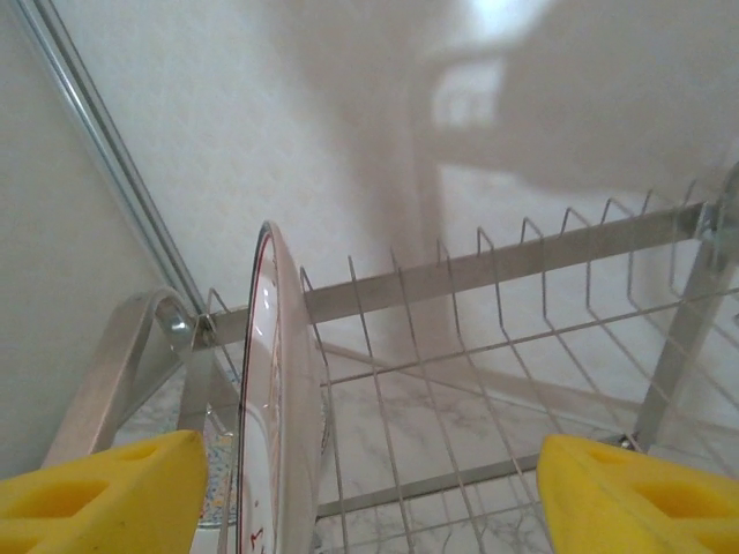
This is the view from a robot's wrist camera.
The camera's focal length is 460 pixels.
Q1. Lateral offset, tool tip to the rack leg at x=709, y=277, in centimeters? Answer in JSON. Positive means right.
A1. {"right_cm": 25.5}

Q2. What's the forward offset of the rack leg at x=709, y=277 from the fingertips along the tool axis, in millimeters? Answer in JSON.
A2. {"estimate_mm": 244}

